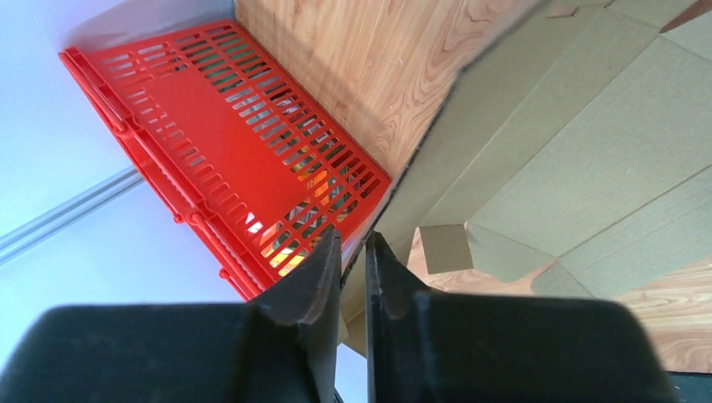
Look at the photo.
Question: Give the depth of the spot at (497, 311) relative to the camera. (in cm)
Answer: 3.3 centimeters

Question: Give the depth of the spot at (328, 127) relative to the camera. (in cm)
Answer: 52.2 centimeters

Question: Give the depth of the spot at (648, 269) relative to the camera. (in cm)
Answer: 29.1 centimeters

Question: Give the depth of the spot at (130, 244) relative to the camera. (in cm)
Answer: 69.4 centimeters

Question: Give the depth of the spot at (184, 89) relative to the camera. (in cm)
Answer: 47.9 centimeters

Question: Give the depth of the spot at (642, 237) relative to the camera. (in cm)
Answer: 27.4 centimeters

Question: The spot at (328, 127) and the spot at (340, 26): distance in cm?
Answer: 14.8 centimeters

